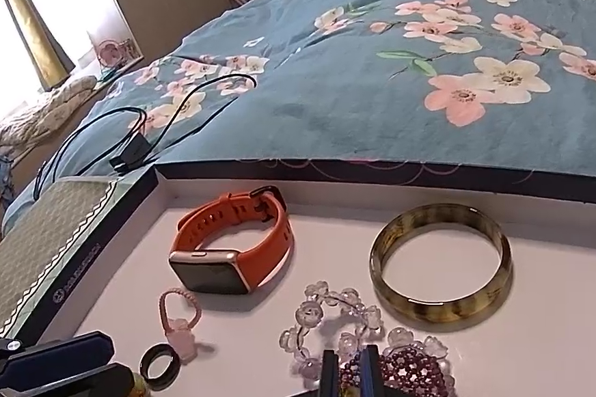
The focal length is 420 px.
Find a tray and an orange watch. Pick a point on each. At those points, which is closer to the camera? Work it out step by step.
Tray: at (574, 370), depth: about 13.3 cm
Orange watch: at (221, 271), depth: about 19.1 cm
Compare the depths: 13.3 < 19.1
Closer to the camera: tray
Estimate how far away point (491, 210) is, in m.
0.183
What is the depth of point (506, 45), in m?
0.457
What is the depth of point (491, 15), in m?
0.552
